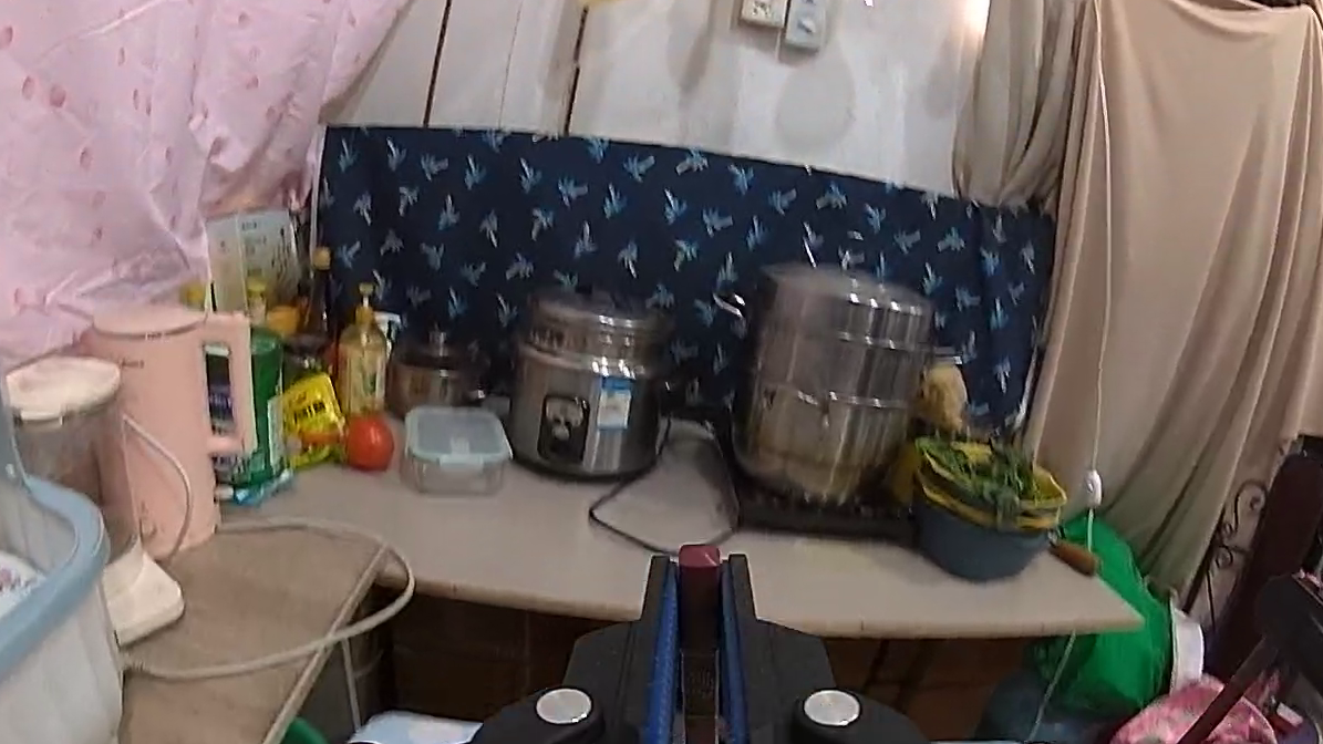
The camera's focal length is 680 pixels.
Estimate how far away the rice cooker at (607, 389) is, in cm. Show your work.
Real span ≈ 22.2 cm
Opposite edges: (514, 377), (659, 397)
Apparent span = sqrt((659 - 514)^2 + (397 - 377)^2) = 146 px
Depth = focal length * real span / apparent span = 680 * 22.2 / 146 = 103.4 cm
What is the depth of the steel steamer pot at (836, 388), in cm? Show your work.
Real span ≈ 32.8 cm
Opposite edges: (785, 491), (852, 272)
Apparent span = sqrt((852 - 785)^2 + (491 - 272)^2) = 229 px
Depth = focal length * real span / apparent span = 680 * 32.8 / 229 = 97.4 cm
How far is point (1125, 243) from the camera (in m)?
1.106
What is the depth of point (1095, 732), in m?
0.989
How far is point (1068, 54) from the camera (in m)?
1.092
